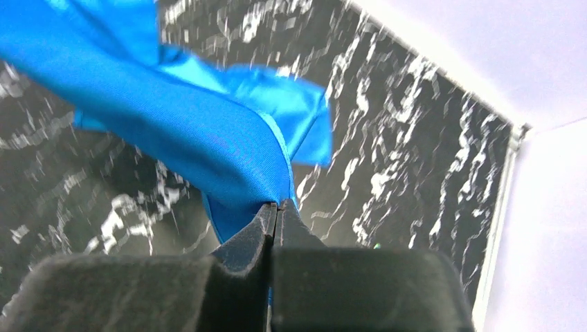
Seen from the camera, the point at (545, 16) lies at a depth of 46.1 cm.
Seen from the camera, the point at (496, 313) lies at a depth of 50.1 cm.
The z-distance from the camera to the point at (17, 200) is 31.7 cm.
